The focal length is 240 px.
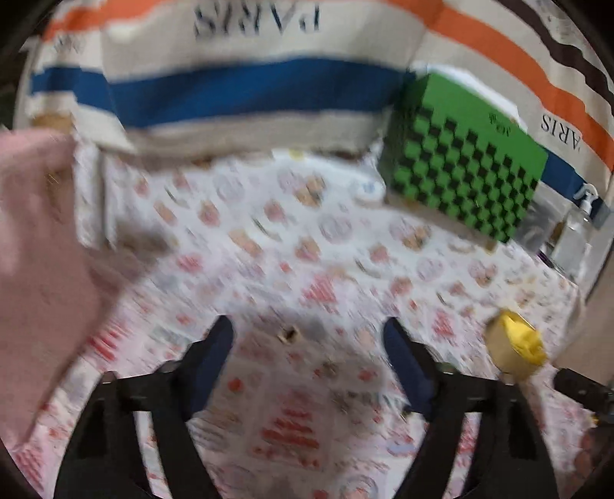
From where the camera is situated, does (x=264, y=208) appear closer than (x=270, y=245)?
Yes

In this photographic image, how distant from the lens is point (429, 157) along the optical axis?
18.4 centimetres

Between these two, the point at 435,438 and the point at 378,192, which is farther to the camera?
the point at 378,192

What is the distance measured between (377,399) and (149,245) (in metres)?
0.378

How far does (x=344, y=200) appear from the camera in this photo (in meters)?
0.246

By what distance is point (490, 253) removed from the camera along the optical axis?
0.241 metres

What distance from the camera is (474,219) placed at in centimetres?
20.5

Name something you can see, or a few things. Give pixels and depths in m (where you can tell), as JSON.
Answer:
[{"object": "small ring", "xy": [288, 335]}, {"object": "printed cloth", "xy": [269, 246], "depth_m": 0.291}]

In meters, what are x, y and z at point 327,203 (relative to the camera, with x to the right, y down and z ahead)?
(0.023, -0.058, 0.251)

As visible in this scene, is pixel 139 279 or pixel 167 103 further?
pixel 139 279

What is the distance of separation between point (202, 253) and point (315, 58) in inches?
10.89

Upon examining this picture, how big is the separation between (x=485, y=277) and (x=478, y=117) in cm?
21.5

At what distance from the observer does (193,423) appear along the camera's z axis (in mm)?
119

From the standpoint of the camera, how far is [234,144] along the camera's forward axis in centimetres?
21.7

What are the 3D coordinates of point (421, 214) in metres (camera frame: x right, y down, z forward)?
(0.130, -0.046, 0.238)

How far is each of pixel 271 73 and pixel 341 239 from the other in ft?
0.641

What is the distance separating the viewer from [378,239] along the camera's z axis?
26.3 centimetres

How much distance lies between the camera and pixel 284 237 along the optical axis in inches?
11.07
